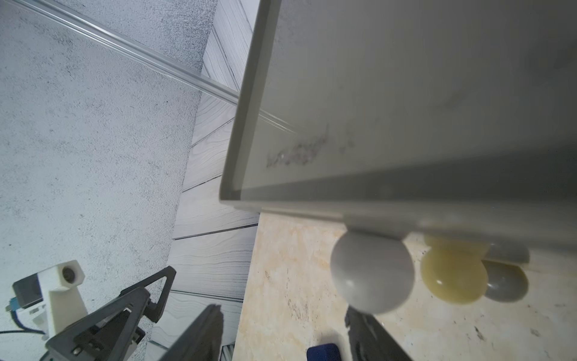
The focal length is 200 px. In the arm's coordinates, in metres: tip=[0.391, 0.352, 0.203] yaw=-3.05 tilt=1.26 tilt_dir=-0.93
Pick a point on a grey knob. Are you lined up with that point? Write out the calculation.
Grey knob: pixel (505, 284)
Where the gripper would land, going straight down: (462, 307)
Error right in the picture: about 0.043 m
Error up in the picture: about 0.013 m
Picture right, in the arm's axes = (cos(yaw), sin(yaw)) = (cos(-3.05), sin(-3.05)) = (-0.996, -0.091)
Picture up, in the arm's axes = (-sin(yaw), cos(yaw)) = (0.091, -0.996)
Move = error right * picture right + error up * picture up = 0.043 * (-0.996, -0.091) + 0.013 * (0.091, -0.996) = (-0.042, -0.017) m
New position = tip + move = (0.391, 0.352) + (-0.042, -0.017) = (0.349, 0.335) m
Distance to move = sqrt((-0.042)^2 + (-0.017)^2) = 0.045 m
Lined up (within 0.02 m)? 0.045 >= 0.02, so no
